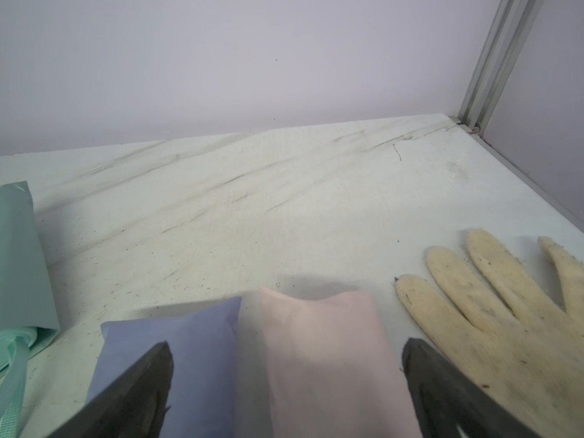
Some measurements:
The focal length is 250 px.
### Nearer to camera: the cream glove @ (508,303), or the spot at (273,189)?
The cream glove @ (508,303)

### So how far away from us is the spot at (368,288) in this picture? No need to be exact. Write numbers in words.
One hundred eighty-eight millimetres

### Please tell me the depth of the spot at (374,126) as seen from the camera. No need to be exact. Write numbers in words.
Three hundred seventy millimetres

